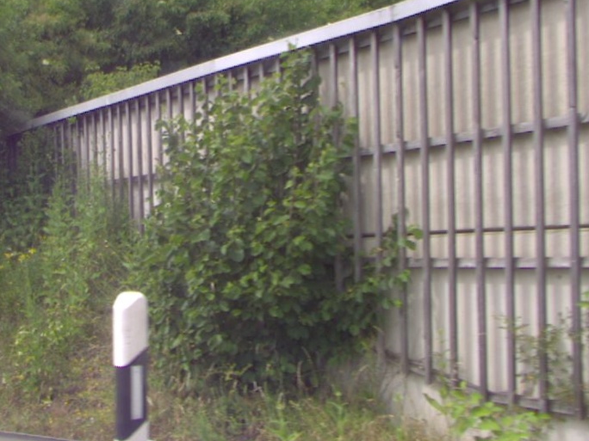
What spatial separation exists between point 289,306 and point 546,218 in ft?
5.57

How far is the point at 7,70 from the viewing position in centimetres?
1092

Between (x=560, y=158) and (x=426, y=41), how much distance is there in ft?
4.01

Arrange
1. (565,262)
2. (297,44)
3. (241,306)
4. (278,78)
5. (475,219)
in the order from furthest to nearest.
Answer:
(278,78)
(297,44)
(241,306)
(475,219)
(565,262)

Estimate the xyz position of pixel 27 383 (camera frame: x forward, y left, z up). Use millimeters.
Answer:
(7074, 2305, -1378)

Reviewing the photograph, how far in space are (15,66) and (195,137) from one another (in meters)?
4.75

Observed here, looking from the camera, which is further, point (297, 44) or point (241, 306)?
point (297, 44)

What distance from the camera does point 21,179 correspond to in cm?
1009

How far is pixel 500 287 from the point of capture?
5.58 meters

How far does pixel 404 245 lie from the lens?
19.9 feet

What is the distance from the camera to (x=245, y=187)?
6185 mm

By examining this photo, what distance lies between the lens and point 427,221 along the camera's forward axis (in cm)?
599

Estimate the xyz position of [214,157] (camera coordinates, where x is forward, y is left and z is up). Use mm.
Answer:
(7121, 674, 506)

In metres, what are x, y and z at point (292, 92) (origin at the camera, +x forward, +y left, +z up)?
(6.71, 0.04, 0.95)

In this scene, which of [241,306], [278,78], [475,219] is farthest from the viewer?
[278,78]

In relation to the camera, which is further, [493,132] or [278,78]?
[278,78]

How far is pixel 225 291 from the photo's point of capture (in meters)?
6.03

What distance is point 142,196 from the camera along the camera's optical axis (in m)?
8.76

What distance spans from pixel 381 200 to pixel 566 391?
1760 mm

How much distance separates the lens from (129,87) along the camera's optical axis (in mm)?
10008

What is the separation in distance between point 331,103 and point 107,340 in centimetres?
287

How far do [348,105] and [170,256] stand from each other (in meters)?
1.76

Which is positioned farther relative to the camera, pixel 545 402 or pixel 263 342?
pixel 263 342
